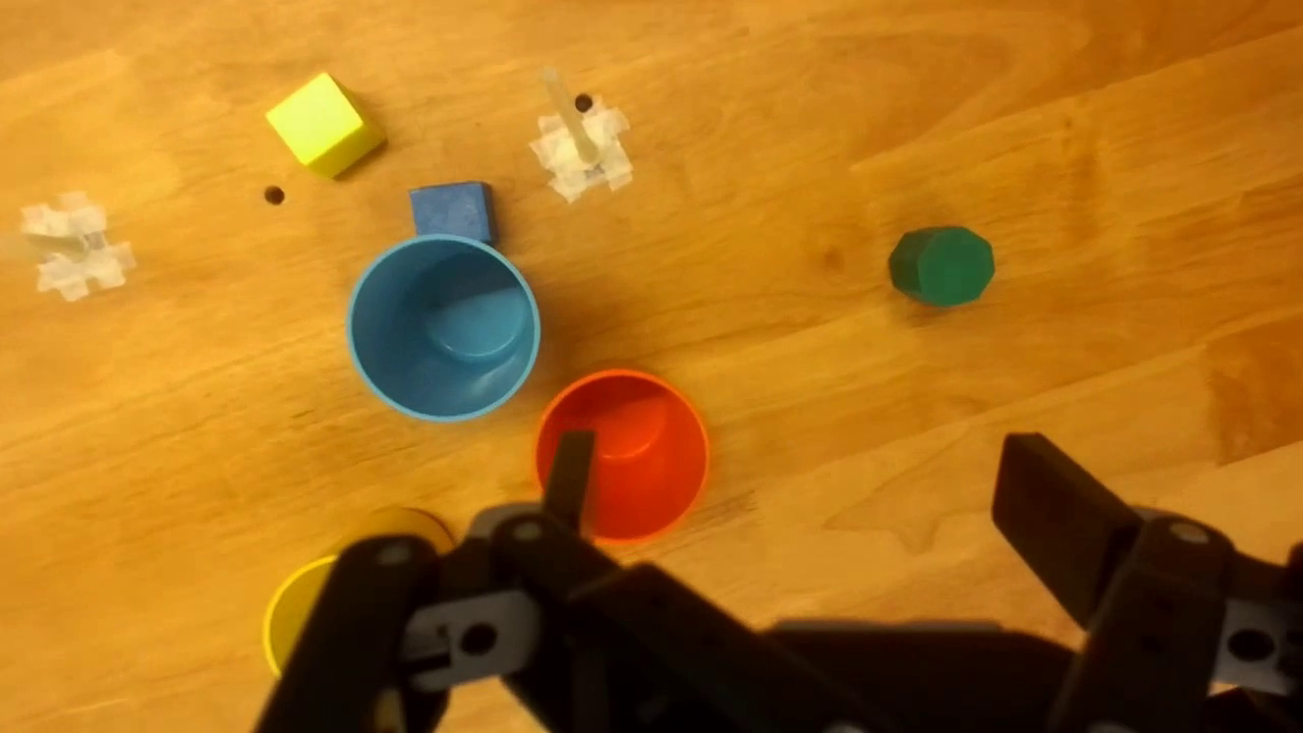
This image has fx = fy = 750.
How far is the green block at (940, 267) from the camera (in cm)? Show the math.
Real size: about 5.0 cm
Opposite edges: (889, 267), (994, 267)
Size in the image = 994 - 889 = 105 px
Distance = focal length * real size / size in the image = 750 * 5.0 / 105 = 35.7 cm
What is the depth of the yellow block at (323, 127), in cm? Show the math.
Real size: about 3.5 cm
Opposite edges: (292, 152), (352, 105)
Size in the image = sqrt((352 - 292)^2 + (152 - 105)^2) = 76 px
Distance = focal length * real size / size in the image = 750 * 3.5 / 76 = 34.5 cm
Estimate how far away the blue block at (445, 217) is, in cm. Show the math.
Real size: about 3.7 cm
Opposite edges: (414, 221), (492, 212)
Size in the image = sqrt((492 - 414)^2 + (221 - 212)^2) = 79 px
Distance = focal length * real size / size in the image = 750 * 3.7 / 79 = 35.1 cm
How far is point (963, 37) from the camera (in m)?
0.381
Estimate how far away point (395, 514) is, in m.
0.392
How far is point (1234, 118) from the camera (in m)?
0.399
